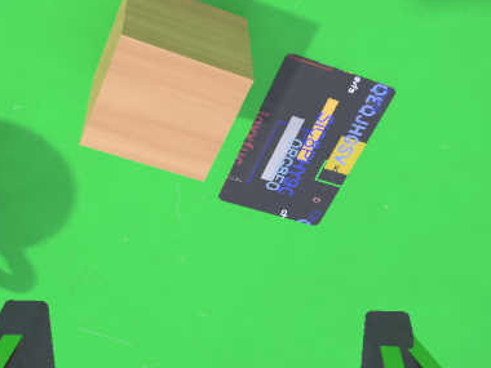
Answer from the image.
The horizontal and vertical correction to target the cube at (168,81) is 2.7 cm left and 0.5 cm up.
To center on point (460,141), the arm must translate right.
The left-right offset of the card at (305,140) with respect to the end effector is 2.5 cm right.
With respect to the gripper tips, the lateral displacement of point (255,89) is 0.2 cm right.
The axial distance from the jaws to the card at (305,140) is 20.4 cm.
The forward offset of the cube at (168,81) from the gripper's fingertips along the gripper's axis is 13.9 cm.
